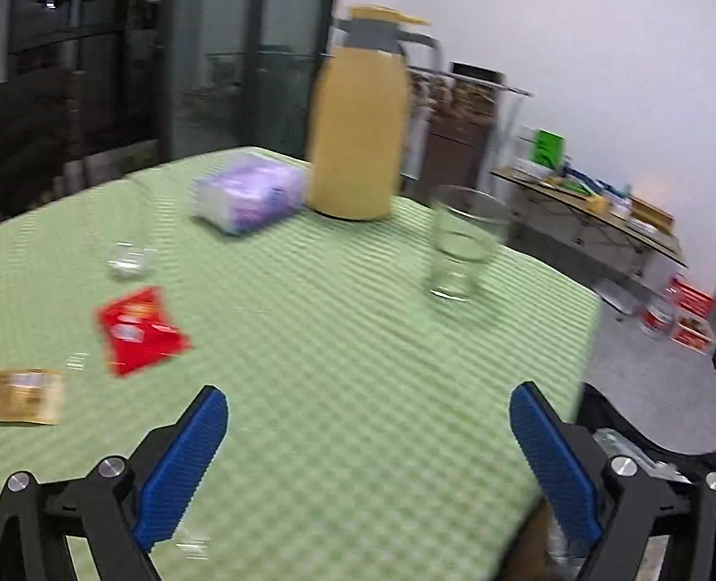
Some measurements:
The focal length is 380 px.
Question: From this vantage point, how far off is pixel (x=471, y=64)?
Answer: The depth of pixel (x=471, y=64) is 2.09 m.

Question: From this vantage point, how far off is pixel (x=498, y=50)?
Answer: The depth of pixel (x=498, y=50) is 1.93 m.

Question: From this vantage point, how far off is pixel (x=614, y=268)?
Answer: The depth of pixel (x=614, y=268) is 2.03 m.

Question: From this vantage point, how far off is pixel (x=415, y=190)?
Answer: The depth of pixel (x=415, y=190) is 2.48 m.

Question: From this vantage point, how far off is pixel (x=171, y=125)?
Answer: The depth of pixel (x=171, y=125) is 1.84 m.

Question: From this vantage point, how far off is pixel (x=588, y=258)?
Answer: The depth of pixel (x=588, y=258) is 2.14 m.

